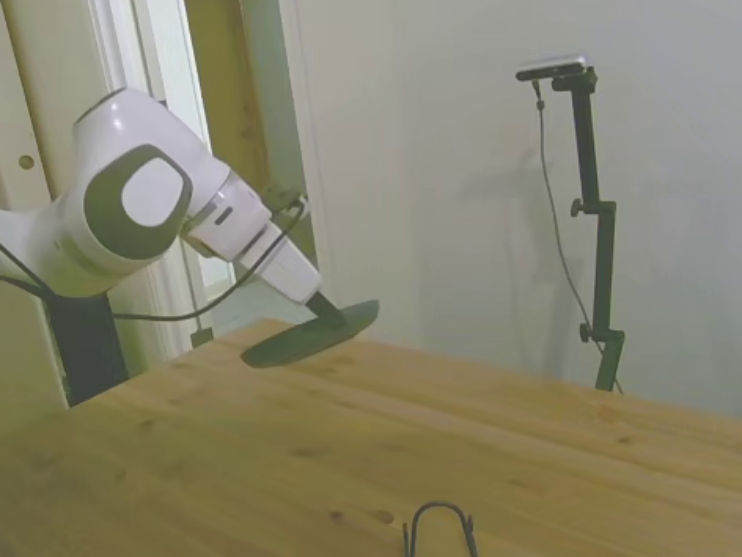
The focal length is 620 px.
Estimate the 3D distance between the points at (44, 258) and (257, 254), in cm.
18.6
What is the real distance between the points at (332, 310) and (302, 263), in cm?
13.9
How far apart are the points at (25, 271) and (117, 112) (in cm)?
16.6
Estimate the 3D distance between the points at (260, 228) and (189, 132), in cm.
11.9
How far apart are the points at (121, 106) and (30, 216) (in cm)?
13.6
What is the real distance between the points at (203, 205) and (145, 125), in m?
0.091
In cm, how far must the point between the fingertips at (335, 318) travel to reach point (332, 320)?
1.1
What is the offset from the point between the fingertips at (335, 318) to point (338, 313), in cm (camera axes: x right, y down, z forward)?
0.4, -0.6, -0.9
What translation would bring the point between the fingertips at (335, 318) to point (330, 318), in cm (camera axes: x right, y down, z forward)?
-0.5, -0.1, -1.3
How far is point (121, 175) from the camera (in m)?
0.510
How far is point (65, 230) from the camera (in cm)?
51.6
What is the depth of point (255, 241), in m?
0.582
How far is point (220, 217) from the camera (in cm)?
59.1
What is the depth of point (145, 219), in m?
0.515
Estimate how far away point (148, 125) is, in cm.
56.3
